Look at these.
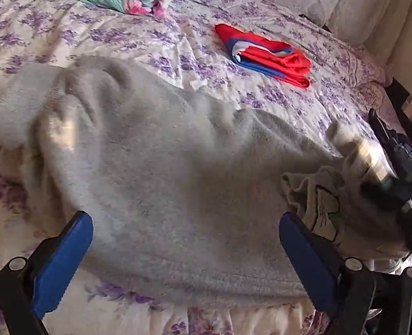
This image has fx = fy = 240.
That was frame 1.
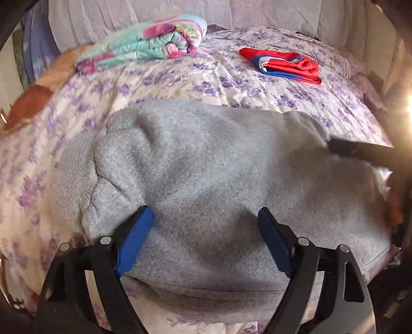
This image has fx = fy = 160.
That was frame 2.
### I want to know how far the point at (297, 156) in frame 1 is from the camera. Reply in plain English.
Along the camera's viewing axis, the point at (297, 156) in frame 1 is 25.0 cm out.

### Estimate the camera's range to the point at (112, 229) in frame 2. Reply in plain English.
By my estimate, the point at (112, 229) in frame 2 is 8.0 cm from the camera.

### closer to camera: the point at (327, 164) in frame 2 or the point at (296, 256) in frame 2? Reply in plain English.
From the camera's viewpoint, the closer of the point at (327, 164) in frame 2 and the point at (296, 256) in frame 2 is the point at (296, 256) in frame 2.

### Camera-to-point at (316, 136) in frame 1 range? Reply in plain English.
The depth of the point at (316, 136) in frame 1 is 38.3 cm.

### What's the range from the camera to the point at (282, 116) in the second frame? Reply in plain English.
The picture puts the point at (282, 116) in the second frame at a depth of 16.8 cm.

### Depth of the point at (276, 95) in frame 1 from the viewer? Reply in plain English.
Along the camera's viewing axis, the point at (276, 95) in frame 1 is 42.9 cm out.

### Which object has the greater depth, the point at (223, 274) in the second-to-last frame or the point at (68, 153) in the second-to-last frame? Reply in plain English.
Of the point at (223, 274) in the second-to-last frame and the point at (68, 153) in the second-to-last frame, the more distant from the viewpoint is the point at (223, 274) in the second-to-last frame.

